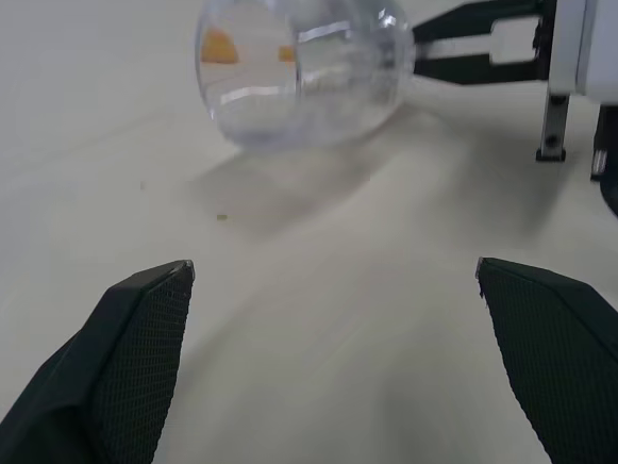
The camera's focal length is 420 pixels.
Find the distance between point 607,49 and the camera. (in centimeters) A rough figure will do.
15 cm

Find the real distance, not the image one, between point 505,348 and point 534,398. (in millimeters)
13 mm

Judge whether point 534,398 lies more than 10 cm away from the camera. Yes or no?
no

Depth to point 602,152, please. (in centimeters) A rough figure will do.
19 cm

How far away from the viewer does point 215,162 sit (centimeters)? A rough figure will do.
25 cm

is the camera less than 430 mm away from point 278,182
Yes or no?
yes

